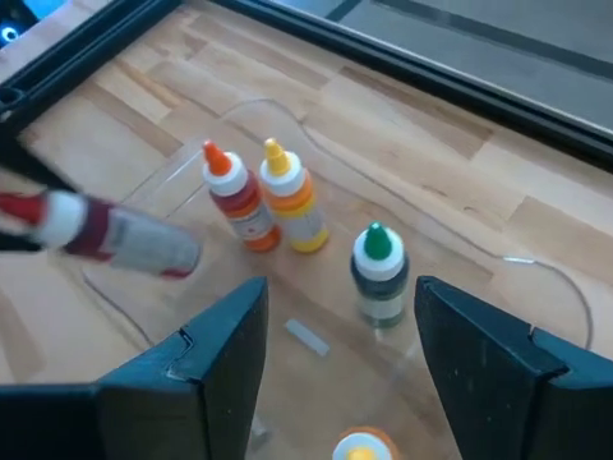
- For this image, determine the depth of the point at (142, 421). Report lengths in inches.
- The camera is 1.6 inches from the point at (142, 421).
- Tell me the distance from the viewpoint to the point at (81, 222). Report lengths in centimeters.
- Maybe 20.4 centimeters.
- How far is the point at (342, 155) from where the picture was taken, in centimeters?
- I'd say 38.8 centimeters.
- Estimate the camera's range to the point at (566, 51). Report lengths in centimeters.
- It's about 150.6 centimeters away.
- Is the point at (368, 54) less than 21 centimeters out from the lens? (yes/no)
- no
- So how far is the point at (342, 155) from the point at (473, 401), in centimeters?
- 32.7 centimeters
